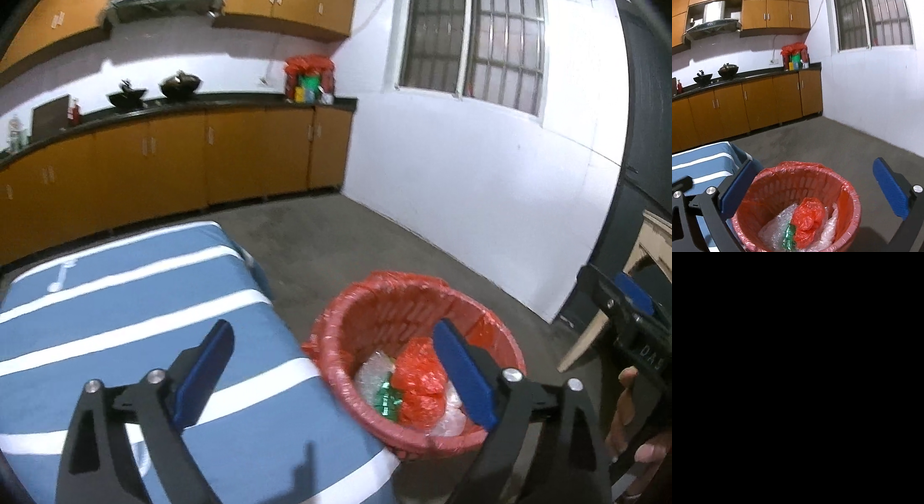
What distance is the green bag at x=788, y=236 from the camera at?
Answer:
The green bag at x=788, y=236 is at a depth of 0.30 meters.
What's farther from the viewpoint: the crumpled red bag at x=808, y=215 or the spot at pixel x=853, y=93?
Answer:
Comparing the spot at pixel x=853, y=93 and the crumpled red bag at x=808, y=215, the more distant object is the spot at pixel x=853, y=93.
how far is the green bag at x=788, y=236 from the crumpled red bag at x=808, y=215 in real life
Answer:
Taking depth into account, the crumpled red bag at x=808, y=215 and the green bag at x=788, y=236 are 0.09 meters apart.
Could you figure out which of the spot at pixel x=843, y=136 and the spot at pixel x=772, y=67 is farther away?
Answer:
Comparing how far the spot at pixel x=843, y=136 and the spot at pixel x=772, y=67 are from the camera, the farther is the spot at pixel x=772, y=67.
closest to cam between the spot at pixel x=819, y=112 and the spot at pixel x=834, y=58?
Answer:
In this photo, of the spot at pixel x=819, y=112 and the spot at pixel x=834, y=58, the one closer to the camera is the spot at pixel x=834, y=58.
depth of the spot at pixel x=855, y=47
Answer:
The spot at pixel x=855, y=47 is at a depth of 1.53 meters.
